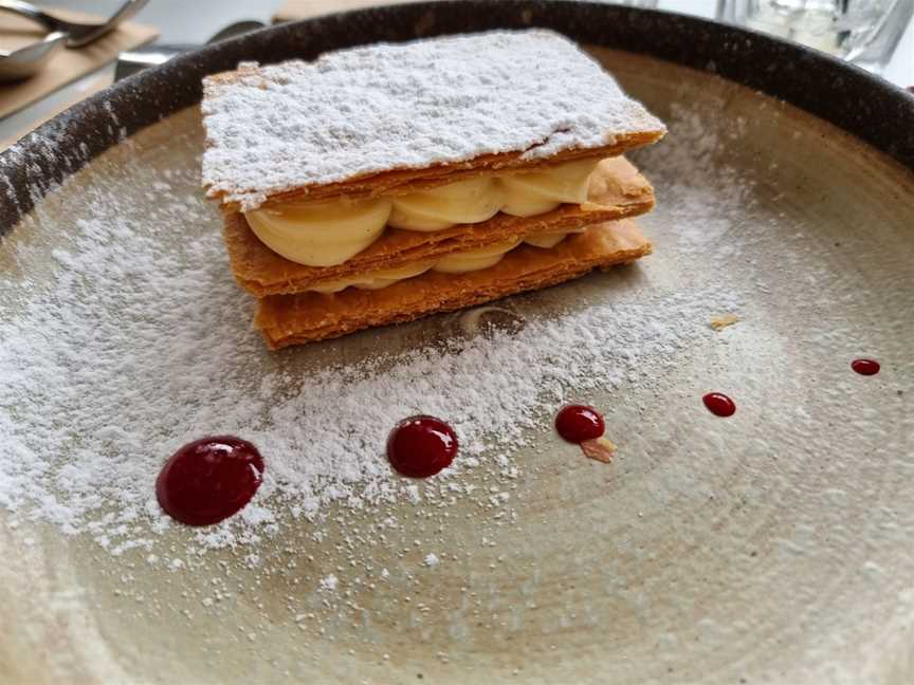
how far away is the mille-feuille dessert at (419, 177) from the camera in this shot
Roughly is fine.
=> 22 centimetres
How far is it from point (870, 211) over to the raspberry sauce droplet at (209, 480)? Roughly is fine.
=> 16 centimetres
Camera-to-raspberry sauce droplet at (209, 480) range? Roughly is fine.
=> 21 centimetres
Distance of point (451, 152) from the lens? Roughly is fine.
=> 22 centimetres
